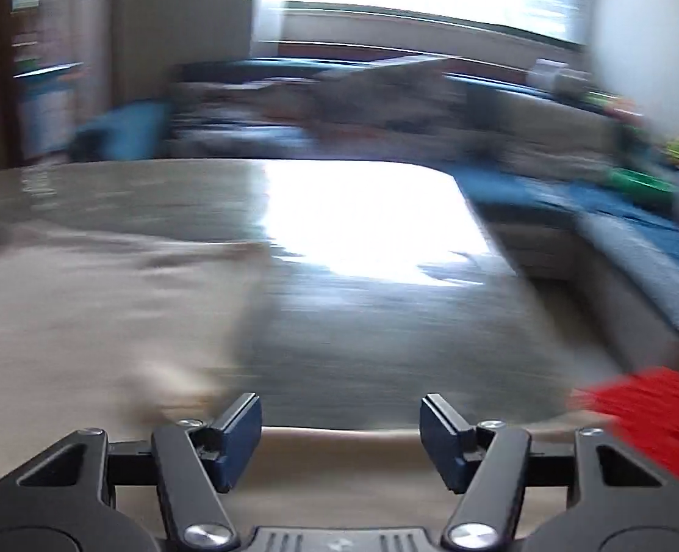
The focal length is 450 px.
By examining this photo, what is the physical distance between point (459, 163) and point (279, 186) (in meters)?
1.529

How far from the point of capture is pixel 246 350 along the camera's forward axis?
0.271 m

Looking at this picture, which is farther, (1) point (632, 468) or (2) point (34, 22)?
(2) point (34, 22)

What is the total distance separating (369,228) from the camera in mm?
438

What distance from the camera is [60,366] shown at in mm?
233

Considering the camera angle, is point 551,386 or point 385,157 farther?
point 385,157

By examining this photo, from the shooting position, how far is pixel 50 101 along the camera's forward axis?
2761mm

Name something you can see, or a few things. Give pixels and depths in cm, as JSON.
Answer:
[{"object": "garment", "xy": [66, 329], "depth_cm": 26.4}]

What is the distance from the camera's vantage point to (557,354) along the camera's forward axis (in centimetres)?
28.1

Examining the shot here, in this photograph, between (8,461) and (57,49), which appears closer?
(8,461)

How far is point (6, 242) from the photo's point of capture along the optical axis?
1.249 ft

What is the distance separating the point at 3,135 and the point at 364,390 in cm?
285.5

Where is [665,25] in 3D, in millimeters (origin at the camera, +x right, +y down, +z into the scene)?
(1727, -1360, 1658)

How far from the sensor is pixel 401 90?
184.0 centimetres

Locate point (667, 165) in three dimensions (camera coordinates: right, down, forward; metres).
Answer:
(1.537, -0.540, 1.669)

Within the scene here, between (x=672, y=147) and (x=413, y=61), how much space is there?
4.265ft

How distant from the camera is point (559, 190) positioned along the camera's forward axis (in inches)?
66.71

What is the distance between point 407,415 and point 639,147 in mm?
2358
